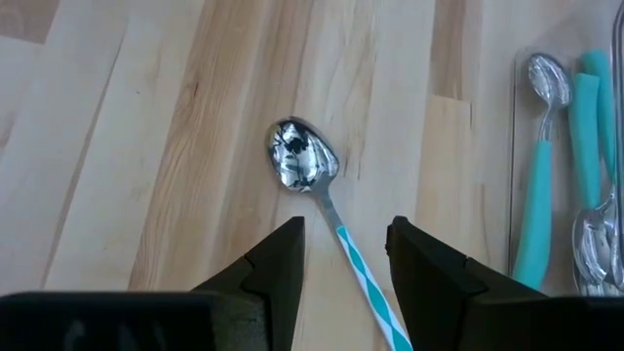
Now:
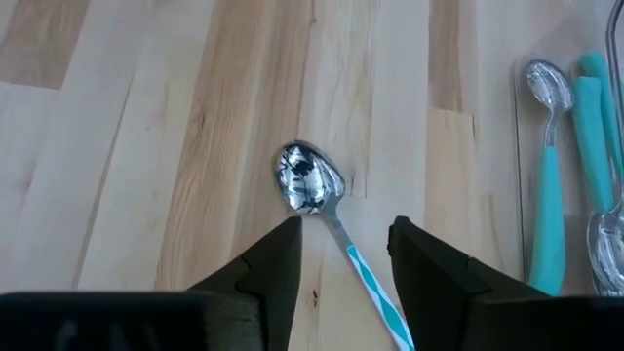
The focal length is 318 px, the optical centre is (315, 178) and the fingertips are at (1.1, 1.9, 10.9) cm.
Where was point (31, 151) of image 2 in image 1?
[11, 105]
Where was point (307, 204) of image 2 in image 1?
[299, 183]
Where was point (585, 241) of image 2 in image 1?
[570, 236]
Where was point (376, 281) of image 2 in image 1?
[364, 263]
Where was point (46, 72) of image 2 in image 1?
[29, 25]
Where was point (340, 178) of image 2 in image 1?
[334, 158]
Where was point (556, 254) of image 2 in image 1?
[541, 247]
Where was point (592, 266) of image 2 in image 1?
[575, 260]
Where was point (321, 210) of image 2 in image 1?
[313, 189]
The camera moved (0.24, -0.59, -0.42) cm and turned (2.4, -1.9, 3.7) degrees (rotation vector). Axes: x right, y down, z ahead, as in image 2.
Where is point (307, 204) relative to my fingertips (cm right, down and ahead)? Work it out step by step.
Match in image 1: (299, 183)
Lens distortion: small
Without the rotation = (299, 183) rotated by (-2.4, 1.9, -3.7) degrees = (310, 197)
Shift in y = 197 − 204 = -7 px, too small to triangulate
Depth ≈ 20.6 cm
Right of the camera = (x − centre x) × depth ÷ focal length = (307 − 315) × 20.6 ÷ 318 = -0.5 cm
Down from the camera = (y − centre y) × depth ÷ focal length = (204 − 178) × 20.6 ÷ 318 = 1.7 cm
From the fingertips = (right, down, depth) − fingertips = (-0.5, 1.7, 20.6) − (1.1, 1.9, 10.9) = (-1.6, -0.2, 9.7) cm
Between the fingers? no
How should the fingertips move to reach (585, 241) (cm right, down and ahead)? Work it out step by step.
Match in image 1: (570, 236)
Lens distortion: small
Without the rotation = (570, 236) rotated by (-2.4, 1.9, -3.7) degrees = (594, 234)
Shift in x = 594 − 585 = 9 px, too small to triangulate
Depth ≈ 23.0 cm
Right of the camera ≈ 19.8 cm
Down from the camera ≈ 4.6 cm
From the fingertips = (right, down, depth) − fingertips = (19.8, 4.6, 23.0) − (1.1, 1.9, 10.9) = (18.7, 2.7, 12.1) cm
Between the fingers? no
